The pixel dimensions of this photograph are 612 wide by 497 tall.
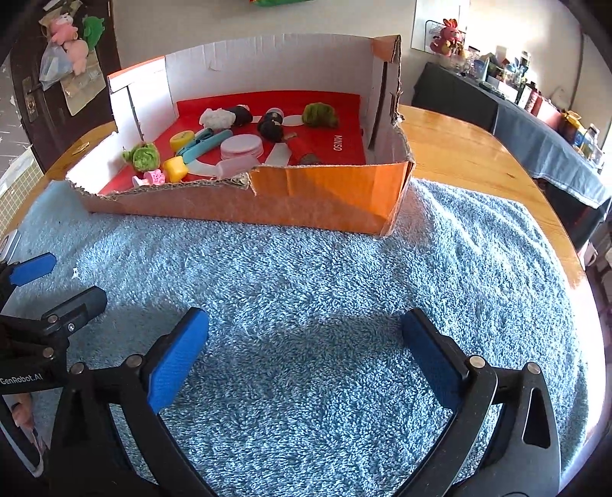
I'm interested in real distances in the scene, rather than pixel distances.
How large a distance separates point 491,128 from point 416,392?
730 mm

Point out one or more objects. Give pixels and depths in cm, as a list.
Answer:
- blue towel (325, 275): 12.4 cm
- teal clip (204, 144): 19.6 cm
- round wooden table (478, 153): 24.5 cm
- orange cardboard box (329, 195): 10.6 cm

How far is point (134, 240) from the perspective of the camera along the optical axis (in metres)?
0.14

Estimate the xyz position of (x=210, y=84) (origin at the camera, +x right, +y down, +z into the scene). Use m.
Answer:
(-0.123, -0.211, 0.241)

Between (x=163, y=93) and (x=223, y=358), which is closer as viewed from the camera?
(x=223, y=358)

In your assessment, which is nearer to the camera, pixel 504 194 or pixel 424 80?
pixel 504 194

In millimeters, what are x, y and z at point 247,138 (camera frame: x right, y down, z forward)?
(-53, -98, 198)

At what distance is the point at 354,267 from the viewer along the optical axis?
127mm

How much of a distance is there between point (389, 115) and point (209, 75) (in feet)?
0.79

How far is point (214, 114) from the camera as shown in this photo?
205 millimetres

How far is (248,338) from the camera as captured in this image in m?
0.10

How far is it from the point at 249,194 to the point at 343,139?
0.484 feet

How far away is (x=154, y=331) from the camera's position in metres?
0.10

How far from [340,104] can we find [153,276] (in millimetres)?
266

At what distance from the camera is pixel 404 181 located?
0.10 m

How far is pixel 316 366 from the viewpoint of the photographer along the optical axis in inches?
3.75

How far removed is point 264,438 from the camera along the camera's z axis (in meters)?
0.07

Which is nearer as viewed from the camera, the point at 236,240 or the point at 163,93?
the point at 236,240
